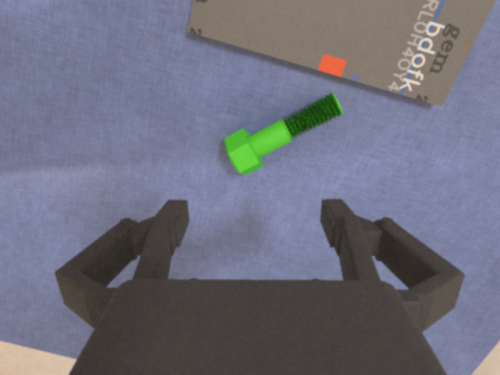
What is the remaining forward travel for the fingers to reach the bolt?
Roughly 9.5 centimetres.
How far is it, along the gripper's heading, from the fingertips to point (443, 76)?
Approximately 10.7 centimetres.
Please report the left/right offset of point (207, 197) from the gripper.
Looks like 4.2 centimetres to the left.
What's the distance to point (207, 197) from the camera position?
The depth is 29.5 centimetres.
How much lateral travel brings the tool tip in line with the bolt?
Roughly 1.8 centimetres to the right for the bolt.
how much left or right till im lined up with point (443, 76)
13.9 centimetres to the right to line up with point (443, 76).
